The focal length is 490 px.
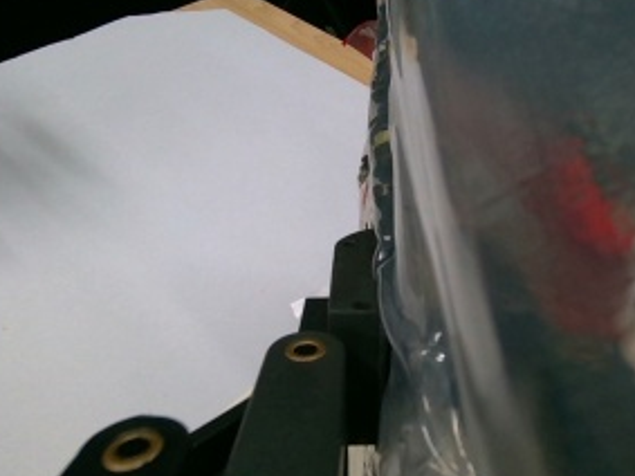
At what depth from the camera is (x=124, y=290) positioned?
1.268 feet

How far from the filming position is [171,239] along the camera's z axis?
1.371 ft

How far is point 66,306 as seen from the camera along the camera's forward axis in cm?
38.1

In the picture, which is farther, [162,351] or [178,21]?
[178,21]

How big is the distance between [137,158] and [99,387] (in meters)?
0.230

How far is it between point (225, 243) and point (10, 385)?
0.171 m

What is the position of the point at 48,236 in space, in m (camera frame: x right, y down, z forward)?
(-0.220, -0.001, 0.426)

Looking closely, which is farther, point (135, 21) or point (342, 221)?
point (135, 21)

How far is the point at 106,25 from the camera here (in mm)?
655

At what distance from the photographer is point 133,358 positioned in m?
0.350

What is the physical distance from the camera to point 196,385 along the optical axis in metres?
0.334

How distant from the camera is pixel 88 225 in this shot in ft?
1.418

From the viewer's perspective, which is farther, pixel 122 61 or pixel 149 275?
pixel 122 61

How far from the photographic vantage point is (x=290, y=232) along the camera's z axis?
0.416 meters

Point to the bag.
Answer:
(613, 245)

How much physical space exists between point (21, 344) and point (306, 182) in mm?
249

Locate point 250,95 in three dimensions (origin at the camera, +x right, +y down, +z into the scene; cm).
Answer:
(-7.2, -15.7, 54.6)

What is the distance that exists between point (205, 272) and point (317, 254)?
0.291 ft
